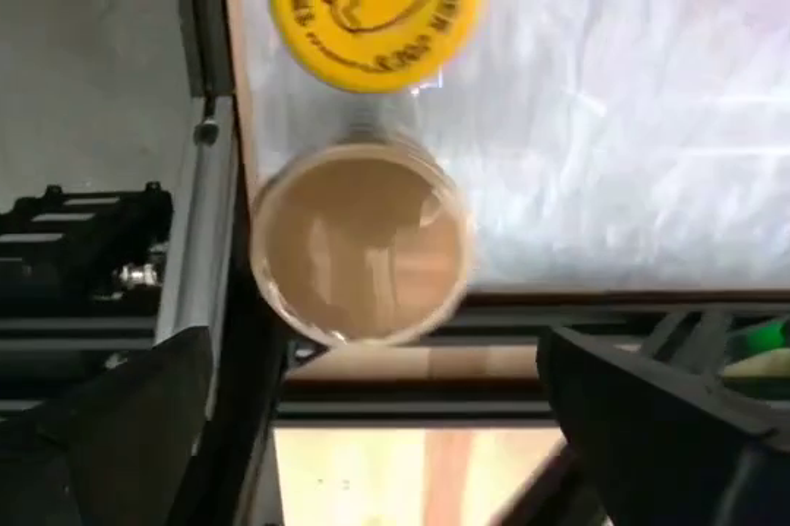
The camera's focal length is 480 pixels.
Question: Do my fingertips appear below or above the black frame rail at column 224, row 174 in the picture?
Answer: In the picture, the fingertips are below the black frame rail at column 224, row 174.

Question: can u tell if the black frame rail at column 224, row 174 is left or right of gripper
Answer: Confirmed: left.

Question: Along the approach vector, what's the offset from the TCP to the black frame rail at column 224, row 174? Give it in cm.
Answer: Approx. 13.3 cm.

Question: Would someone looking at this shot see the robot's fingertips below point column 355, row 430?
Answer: No.

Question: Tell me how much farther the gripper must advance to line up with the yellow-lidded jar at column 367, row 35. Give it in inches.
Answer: Roughly 1.4 in.

